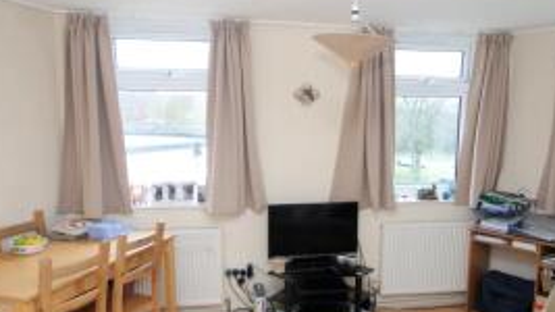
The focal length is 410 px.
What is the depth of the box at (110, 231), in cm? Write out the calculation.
Edges: (86, 232), (129, 227)
True span ≈ 30.5 cm
Apparent span = sqrt((129 - 86)^2 + (232 - 227)^2) = 43 px
Depth = focal length * true span / apparent span = 410 * 30.5 / 43 = 290.8 cm
